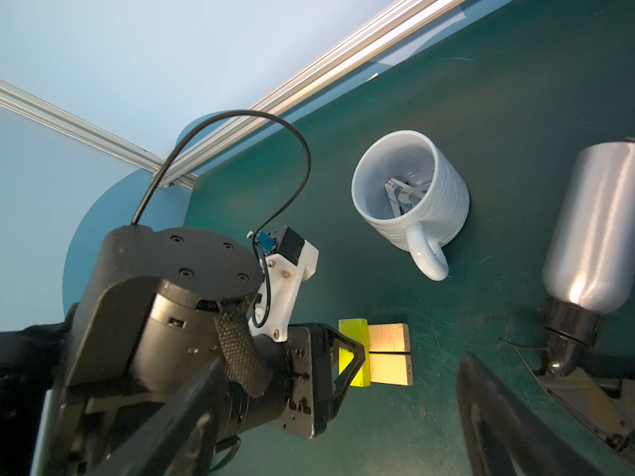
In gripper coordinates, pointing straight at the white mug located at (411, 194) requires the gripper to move down.
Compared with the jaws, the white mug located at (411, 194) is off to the right.
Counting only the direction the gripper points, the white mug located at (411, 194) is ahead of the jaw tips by 231mm.
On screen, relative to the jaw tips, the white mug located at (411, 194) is higher.
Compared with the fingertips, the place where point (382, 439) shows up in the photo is lower.
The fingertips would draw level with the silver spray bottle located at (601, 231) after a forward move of 96mm.
